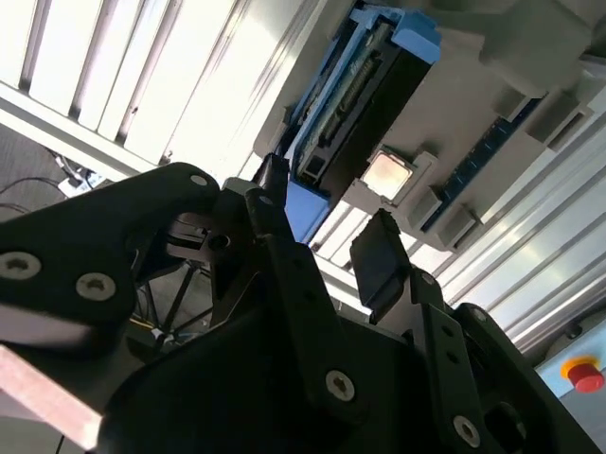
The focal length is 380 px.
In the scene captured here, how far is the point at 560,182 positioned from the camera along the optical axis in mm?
325

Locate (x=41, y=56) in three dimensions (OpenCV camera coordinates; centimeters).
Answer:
(-20.0, -13.0, 28.5)

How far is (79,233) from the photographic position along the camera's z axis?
0.072 m

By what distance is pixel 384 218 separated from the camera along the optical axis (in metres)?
0.144

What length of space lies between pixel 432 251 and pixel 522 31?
0.254 metres

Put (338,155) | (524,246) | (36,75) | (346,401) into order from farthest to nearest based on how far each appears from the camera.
(524,246), (36,75), (338,155), (346,401)

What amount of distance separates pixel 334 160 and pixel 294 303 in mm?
92

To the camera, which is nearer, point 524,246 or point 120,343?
point 120,343

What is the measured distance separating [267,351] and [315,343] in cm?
1.0

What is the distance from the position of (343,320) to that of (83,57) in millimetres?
304

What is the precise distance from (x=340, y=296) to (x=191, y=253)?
311mm

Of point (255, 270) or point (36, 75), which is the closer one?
point (255, 270)

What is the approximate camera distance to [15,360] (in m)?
0.058

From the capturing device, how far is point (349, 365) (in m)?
0.069

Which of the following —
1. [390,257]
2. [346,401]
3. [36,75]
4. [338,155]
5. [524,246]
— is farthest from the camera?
[524,246]

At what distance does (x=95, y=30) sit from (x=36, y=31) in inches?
1.76

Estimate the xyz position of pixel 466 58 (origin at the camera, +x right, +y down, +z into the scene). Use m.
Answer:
(0.118, -0.120, 0.267)

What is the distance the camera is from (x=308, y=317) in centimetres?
7.5

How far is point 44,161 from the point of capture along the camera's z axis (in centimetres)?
124.2

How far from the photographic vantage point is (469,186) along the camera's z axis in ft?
1.050

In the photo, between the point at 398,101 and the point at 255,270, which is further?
the point at 398,101

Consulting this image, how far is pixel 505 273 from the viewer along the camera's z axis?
379 mm

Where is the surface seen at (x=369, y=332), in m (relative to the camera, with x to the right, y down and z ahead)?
(0.017, 0.026, 0.091)
